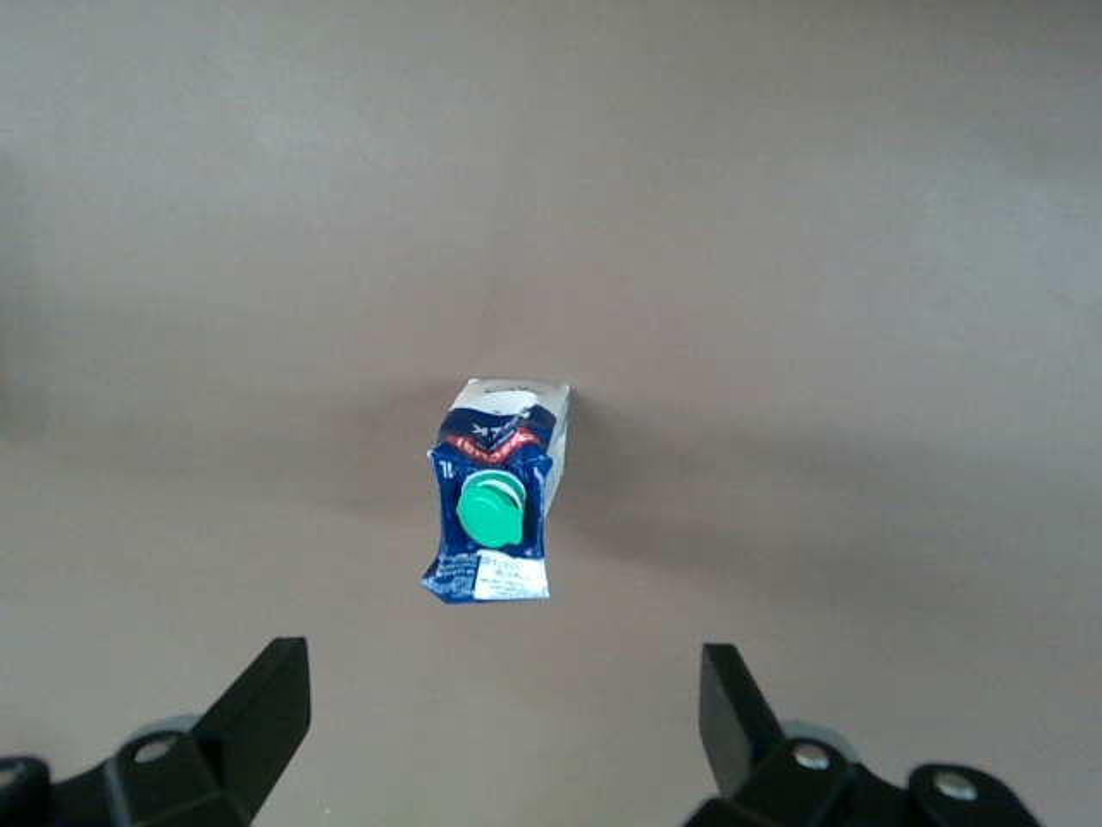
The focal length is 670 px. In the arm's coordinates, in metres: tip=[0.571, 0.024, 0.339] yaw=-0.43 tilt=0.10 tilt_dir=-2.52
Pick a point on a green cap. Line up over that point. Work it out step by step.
Green cap: at (491, 500)
Going straight down, the gripper lands at: (545, 475)
Offset right in the image: about -0.023 m
Offset up in the image: about -0.005 m
Image right, in the arm's axes = (cos(yaw), sin(yaw)) = (cos(-0.43), sin(-0.43)) = (0.909, -0.417)
Image up, in the arm's axes = (-sin(yaw), cos(yaw)) = (0.417, 0.909)
Move = offset right * image right + offset up * image up = -0.023 * (0.909, -0.417) + (-0.005) * (0.417, 0.909) = (-0.023, 0.005) m
Target = tip + move = (0.571, 0.024) + (-0.023, 0.005) = (0.548, 0.029) m
Length of the move = sqrt((-0.023)^2 + 0.005^2) = 0.024 m
Already lined up (within 0.02 m)? 0.024 >= 0.02, so no
